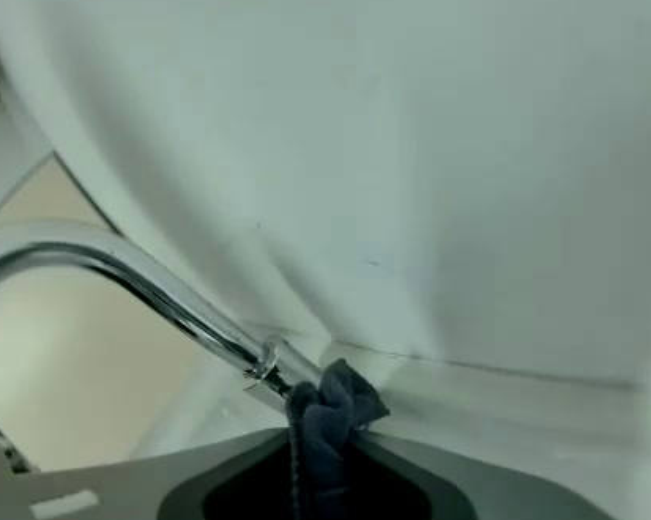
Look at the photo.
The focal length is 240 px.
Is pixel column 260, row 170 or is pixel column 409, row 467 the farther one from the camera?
Pixel column 260, row 170
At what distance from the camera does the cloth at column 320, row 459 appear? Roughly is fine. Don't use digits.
Seventy-two millimetres
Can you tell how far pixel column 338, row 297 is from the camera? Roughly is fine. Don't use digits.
One hundred seventy-one millimetres
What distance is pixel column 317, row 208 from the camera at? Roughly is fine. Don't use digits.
One hundred nineteen millimetres
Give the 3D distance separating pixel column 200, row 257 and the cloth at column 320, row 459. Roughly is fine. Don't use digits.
Three hundred sixteen millimetres
